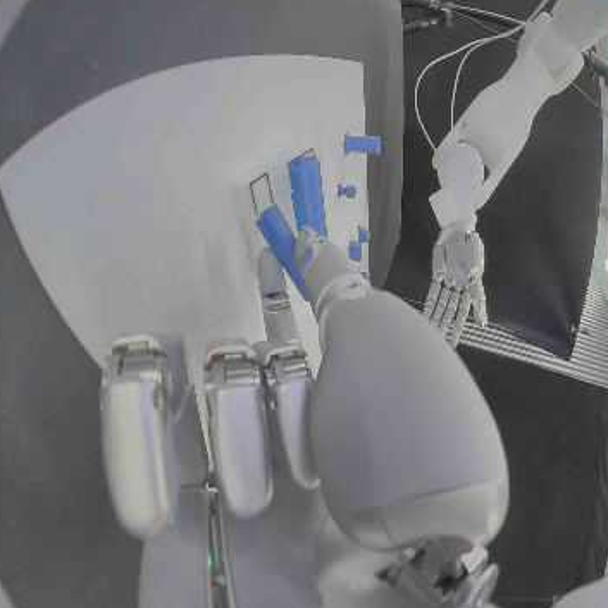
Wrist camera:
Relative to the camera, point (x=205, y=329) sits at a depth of 14.6cm.
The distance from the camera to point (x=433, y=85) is 58.4cm.
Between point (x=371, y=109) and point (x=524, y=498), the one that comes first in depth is point (x=371, y=109).
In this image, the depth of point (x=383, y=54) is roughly 34.8cm.
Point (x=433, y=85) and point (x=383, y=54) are 42.0cm apart.
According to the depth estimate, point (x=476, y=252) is 28.2cm from the camera.
